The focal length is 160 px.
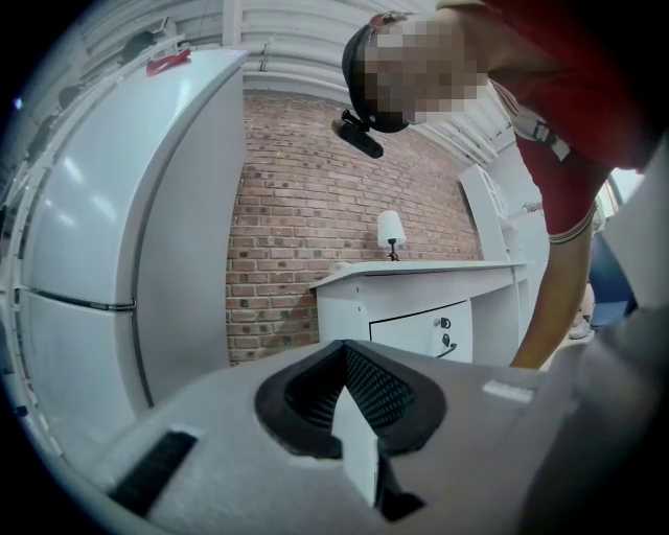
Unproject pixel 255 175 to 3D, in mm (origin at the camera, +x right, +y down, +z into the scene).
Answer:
(-485, -540, 785)

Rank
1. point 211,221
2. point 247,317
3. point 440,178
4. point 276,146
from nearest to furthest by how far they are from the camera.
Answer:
point 211,221, point 247,317, point 276,146, point 440,178

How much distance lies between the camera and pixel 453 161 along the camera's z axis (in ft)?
5.384

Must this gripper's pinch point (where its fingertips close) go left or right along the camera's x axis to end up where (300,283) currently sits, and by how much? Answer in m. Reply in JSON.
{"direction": "left", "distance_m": 0.197}

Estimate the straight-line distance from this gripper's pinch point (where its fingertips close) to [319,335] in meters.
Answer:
0.709

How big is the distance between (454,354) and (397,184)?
121.0 centimetres

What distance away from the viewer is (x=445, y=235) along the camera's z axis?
1209mm

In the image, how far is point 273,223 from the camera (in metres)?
0.776

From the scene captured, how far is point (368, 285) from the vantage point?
0.856ft

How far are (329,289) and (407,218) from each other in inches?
36.44

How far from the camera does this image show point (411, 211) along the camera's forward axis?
3.653 feet

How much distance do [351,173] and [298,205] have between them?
1.520 feet

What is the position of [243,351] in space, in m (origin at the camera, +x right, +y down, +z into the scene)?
(-0.450, 0.399, 0.626)

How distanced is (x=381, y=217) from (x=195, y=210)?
2.702ft

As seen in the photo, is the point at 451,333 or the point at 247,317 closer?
the point at 451,333

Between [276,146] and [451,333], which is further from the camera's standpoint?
[276,146]

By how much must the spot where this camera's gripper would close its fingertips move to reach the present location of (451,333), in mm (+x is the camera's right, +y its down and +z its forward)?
(254, 103, 198)

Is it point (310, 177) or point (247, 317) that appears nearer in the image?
point (247, 317)

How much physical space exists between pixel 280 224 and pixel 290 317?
0.479 meters

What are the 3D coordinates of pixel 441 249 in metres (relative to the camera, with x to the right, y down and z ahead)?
(0.840, -0.147, 1.155)

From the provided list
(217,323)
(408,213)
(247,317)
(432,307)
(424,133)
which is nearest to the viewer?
(432,307)

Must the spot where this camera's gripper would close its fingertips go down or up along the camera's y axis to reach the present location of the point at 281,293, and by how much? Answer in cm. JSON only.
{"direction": "down", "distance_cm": 7.2}

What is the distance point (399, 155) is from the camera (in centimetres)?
122.6

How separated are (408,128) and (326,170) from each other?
147.3cm

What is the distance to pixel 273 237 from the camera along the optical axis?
76.5cm

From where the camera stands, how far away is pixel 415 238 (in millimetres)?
1074

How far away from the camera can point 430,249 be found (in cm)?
110.8
